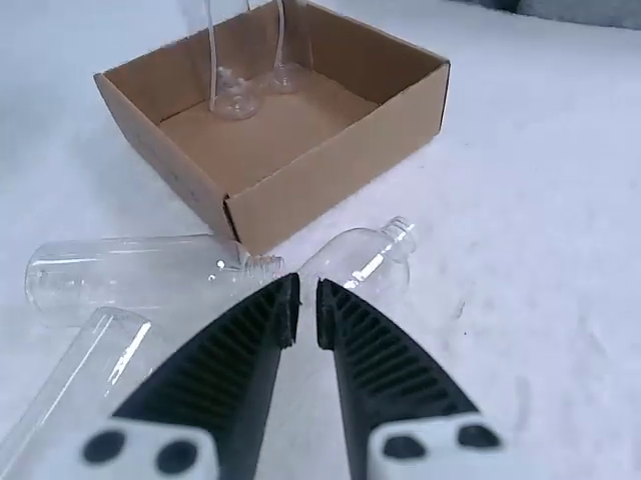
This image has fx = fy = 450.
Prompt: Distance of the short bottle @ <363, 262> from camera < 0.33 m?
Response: yes

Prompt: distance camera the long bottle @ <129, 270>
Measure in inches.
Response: Close to 9.3 in.

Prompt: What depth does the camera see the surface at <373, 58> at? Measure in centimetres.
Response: It's 29.8 cm away.

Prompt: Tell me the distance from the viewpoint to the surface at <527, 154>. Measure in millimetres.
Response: I'd say 281 mm.

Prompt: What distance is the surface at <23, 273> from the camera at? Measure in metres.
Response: That's 0.253 m.

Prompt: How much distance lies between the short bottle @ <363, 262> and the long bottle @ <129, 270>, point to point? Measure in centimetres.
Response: About 12.2 cm apart.

